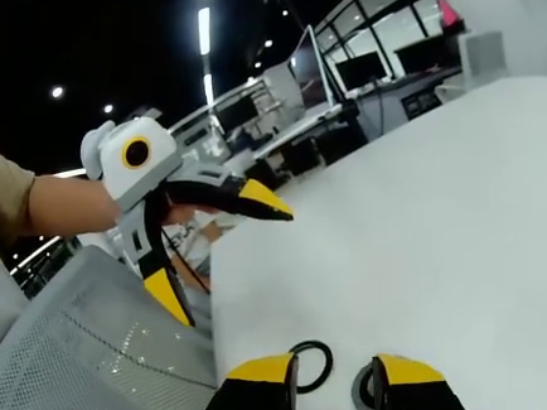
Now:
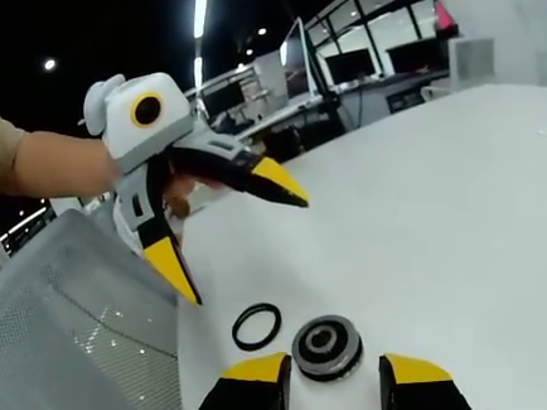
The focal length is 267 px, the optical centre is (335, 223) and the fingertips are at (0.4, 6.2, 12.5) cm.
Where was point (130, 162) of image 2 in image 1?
[128, 201]
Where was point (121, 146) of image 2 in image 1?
[118, 188]
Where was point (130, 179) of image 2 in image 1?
[130, 217]
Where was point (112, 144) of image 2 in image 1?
[110, 186]
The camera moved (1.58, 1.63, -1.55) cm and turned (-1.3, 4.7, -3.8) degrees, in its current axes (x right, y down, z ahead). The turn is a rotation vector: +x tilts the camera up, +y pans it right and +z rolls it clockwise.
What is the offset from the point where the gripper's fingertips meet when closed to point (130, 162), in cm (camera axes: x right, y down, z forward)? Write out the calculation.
Match in image 1: (128, 201)
Lens distortion: too large to triangulate
Depth by eye ≈ 16.2 cm
Right of the camera ≈ -16.3 cm
Down from the camera ≈ -4.9 cm
From the fingertips = (right, down, depth) − fingertips = (-16.3, -4.9, 16.2) − (0.4, 6.2, 12.5) = (-16.7, -11.1, 3.7) cm
Would the fingertips close on that exact spot? no
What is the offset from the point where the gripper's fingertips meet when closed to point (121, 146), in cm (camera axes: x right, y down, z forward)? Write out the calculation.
Match in image 1: (118, 188)
Lens distortion: too large to triangulate
Depth by eye ≈ 14.8 cm
Right of the camera ≈ -16.2 cm
Down from the camera ≈ -5.8 cm
From the fingertips = (right, down, depth) − fingertips = (-16.2, -5.8, 14.8) − (0.4, 6.2, 12.5) = (-16.6, -12.0, 2.3) cm
Would the fingertips close on that exact spot? no
